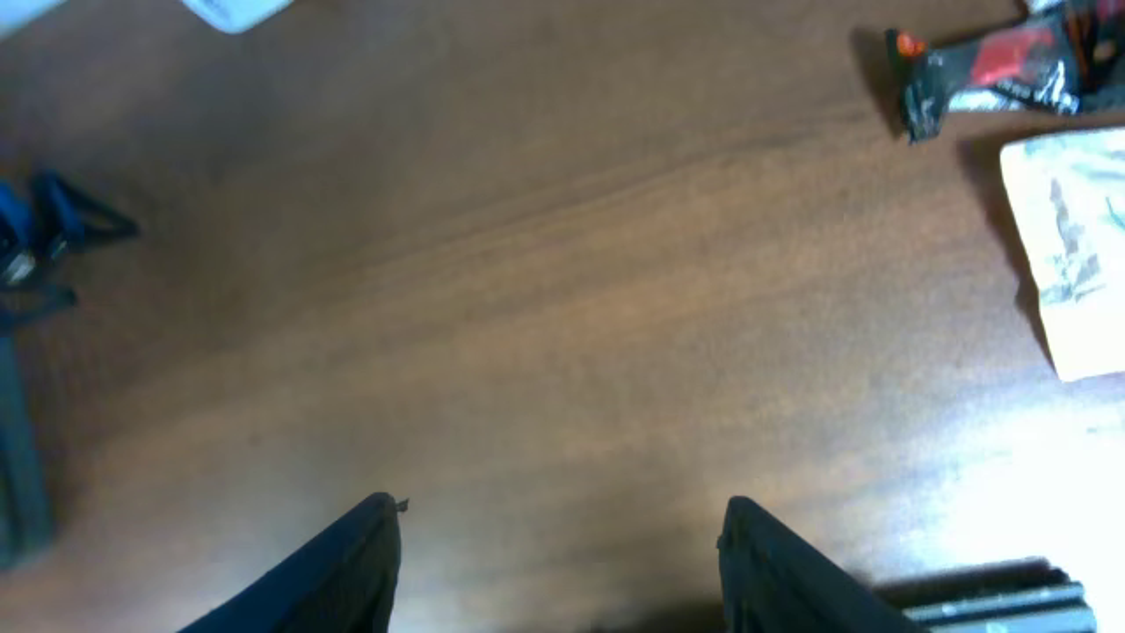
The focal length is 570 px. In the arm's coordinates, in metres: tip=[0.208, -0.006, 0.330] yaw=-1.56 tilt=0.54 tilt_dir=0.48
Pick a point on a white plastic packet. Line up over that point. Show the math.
White plastic packet: pixel (1064, 167)
Going straight down, the gripper lands at: (678, 383)
Gap right in the picture ≈ 0.241 m
Gap up in the picture ≈ 0.141 m
Picture right, in the arm's axes = (cos(yaw), sin(yaw)) = (cos(-1.56), sin(-1.56)) = (0.011, -1.000)
Picture up, in the arm's axes = (-sin(yaw), cos(yaw)) = (1.000, 0.011)
Move = gap right · picture right + gap up · picture up = 0.241 · (0.011, -1.000) + 0.141 · (1.000, 0.011) = (0.144, -0.239) m
Target = tip + move = (0.208, -0.006) + (0.144, -0.239) = (0.352, -0.245) m
Length of the move = √(0.144² + (-0.239)²) = 0.279 m
Lined up to begin with (within 0.02 m)? 0.279 ≥ 0.02, so no
